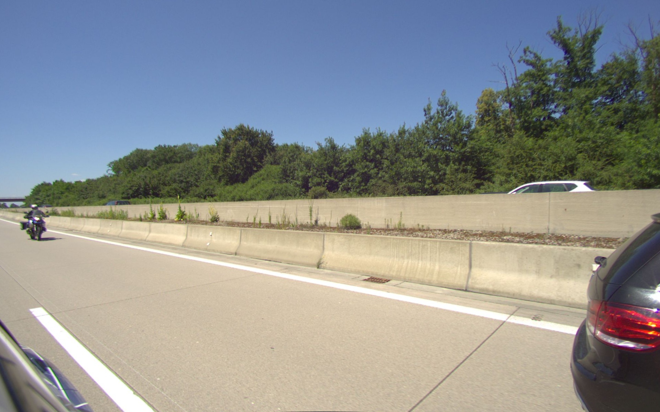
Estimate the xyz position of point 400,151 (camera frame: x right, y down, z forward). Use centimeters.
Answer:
(821, -567, 3739)

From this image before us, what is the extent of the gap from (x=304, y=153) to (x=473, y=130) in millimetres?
26434

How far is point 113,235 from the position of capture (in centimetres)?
1797

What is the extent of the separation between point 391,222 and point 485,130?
34309mm

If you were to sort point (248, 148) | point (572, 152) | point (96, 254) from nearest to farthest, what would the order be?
point (96, 254) → point (572, 152) → point (248, 148)

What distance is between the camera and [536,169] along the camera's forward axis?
1057 inches

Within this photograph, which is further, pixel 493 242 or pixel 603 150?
pixel 603 150

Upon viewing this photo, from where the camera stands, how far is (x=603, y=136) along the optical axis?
84.4ft

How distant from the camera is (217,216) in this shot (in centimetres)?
1574

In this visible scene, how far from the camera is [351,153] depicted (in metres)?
42.9

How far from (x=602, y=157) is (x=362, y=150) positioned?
22.9 m

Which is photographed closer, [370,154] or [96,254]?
[96,254]

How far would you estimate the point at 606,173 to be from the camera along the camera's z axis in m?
23.7

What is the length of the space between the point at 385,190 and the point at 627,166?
19248 mm

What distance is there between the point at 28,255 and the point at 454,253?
13166mm

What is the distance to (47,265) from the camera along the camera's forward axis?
9124mm

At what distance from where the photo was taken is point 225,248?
10931 mm

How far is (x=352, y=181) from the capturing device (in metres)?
44.7

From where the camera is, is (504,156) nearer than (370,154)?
Yes

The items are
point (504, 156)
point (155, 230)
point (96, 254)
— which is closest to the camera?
point (96, 254)

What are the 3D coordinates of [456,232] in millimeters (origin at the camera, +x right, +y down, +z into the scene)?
(3182, 653, 8297)

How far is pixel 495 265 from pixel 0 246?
61.6 ft

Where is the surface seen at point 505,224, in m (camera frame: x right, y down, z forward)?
(4.08, 0.44, 7.76)
